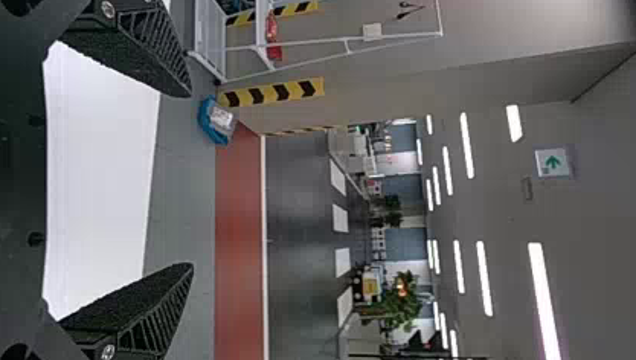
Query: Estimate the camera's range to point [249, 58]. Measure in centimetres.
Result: 243.1 cm
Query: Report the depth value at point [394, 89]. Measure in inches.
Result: 92.3 in
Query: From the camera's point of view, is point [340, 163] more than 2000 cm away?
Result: no
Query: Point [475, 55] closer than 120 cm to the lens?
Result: no
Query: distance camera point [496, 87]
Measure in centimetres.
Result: 238.5 cm
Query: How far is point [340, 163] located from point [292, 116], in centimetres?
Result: 563.7 cm
